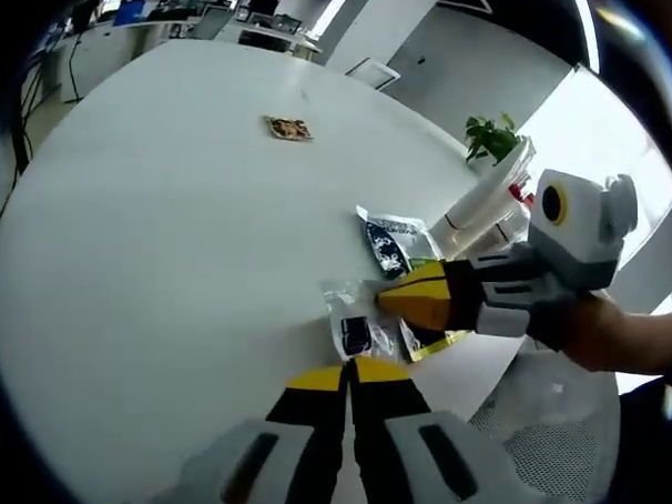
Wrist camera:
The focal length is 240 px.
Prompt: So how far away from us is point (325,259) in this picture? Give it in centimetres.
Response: 18.8 centimetres.

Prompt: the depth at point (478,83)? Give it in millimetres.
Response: 1839 millimetres.

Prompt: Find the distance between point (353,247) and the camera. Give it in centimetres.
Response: 21.1 centimetres.

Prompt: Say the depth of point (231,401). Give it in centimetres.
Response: 9.9 centimetres.

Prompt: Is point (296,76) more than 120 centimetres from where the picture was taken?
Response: Nope.

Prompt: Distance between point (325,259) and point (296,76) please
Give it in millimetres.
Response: 594 millimetres.

